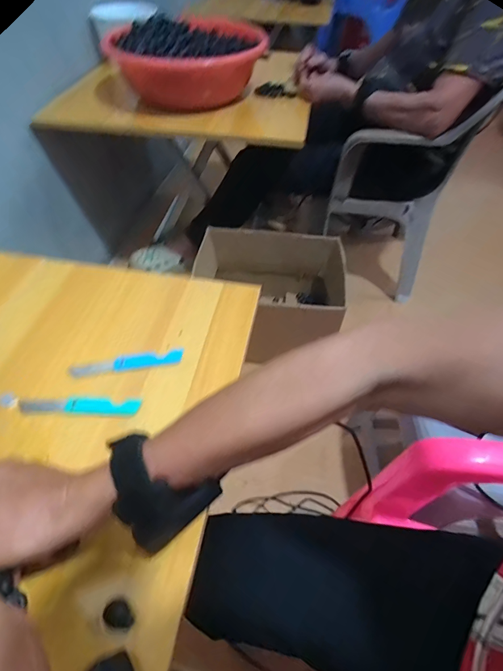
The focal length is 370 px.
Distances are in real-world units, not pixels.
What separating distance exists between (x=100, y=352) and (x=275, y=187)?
1.007 m

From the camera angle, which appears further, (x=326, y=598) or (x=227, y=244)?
(x=227, y=244)

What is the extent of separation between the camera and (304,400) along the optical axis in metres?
0.224

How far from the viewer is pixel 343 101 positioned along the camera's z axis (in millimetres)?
812

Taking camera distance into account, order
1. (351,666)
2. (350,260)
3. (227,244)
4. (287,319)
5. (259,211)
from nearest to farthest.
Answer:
(351,666)
(287,319)
(227,244)
(350,260)
(259,211)

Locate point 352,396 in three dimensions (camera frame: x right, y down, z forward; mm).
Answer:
(60, 36, 219)

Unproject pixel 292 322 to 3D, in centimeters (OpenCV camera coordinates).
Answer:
(9.5, -2.9, 85.3)

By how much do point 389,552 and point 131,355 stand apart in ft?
1.107

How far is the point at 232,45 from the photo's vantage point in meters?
0.876

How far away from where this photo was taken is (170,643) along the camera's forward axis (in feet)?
0.826

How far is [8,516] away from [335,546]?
313mm

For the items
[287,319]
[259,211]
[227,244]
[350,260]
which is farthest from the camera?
[259,211]

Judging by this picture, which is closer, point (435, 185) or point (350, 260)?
point (435, 185)

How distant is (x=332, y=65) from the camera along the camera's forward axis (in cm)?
92.2

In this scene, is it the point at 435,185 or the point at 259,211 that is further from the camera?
the point at 259,211

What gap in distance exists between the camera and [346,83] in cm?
79.2

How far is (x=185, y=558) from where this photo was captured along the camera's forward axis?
284mm

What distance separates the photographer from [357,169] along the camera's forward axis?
85.1cm

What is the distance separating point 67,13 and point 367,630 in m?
1.640

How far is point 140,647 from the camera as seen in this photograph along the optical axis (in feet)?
0.819

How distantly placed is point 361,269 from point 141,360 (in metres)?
0.970

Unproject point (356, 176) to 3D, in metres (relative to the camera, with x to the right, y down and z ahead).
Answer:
(0.249, -0.376, 0.875)

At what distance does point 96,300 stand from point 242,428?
31.2cm
